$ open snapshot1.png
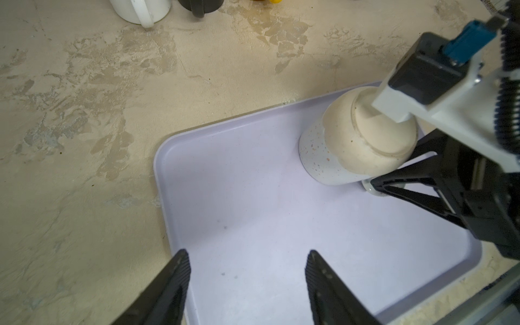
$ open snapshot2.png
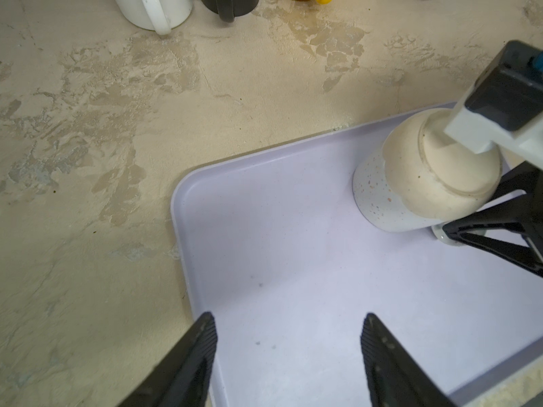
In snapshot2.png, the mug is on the left.
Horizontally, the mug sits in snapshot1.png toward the left.
